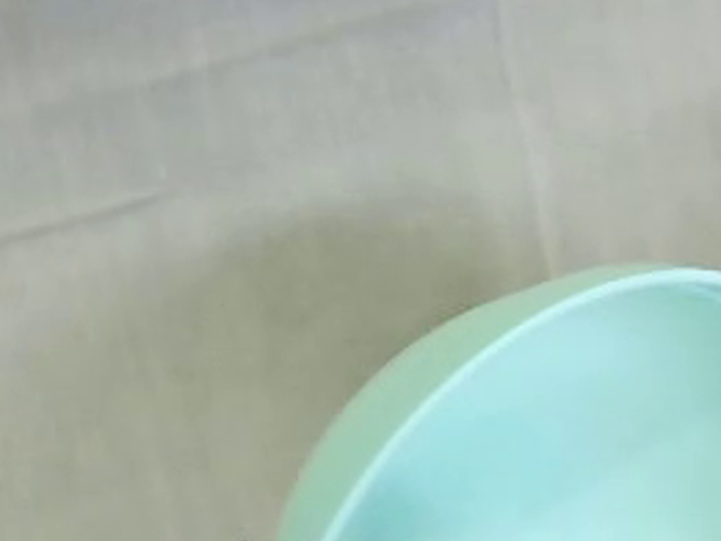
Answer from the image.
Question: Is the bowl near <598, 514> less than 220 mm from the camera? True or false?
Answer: true

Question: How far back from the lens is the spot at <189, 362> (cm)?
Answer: 20.0 cm

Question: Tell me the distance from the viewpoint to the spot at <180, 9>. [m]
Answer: 0.183 m

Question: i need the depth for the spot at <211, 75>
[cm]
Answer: 18.9 cm

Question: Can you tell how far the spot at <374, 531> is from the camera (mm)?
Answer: 153 mm

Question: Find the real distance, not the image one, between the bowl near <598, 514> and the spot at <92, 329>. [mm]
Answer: 101 mm

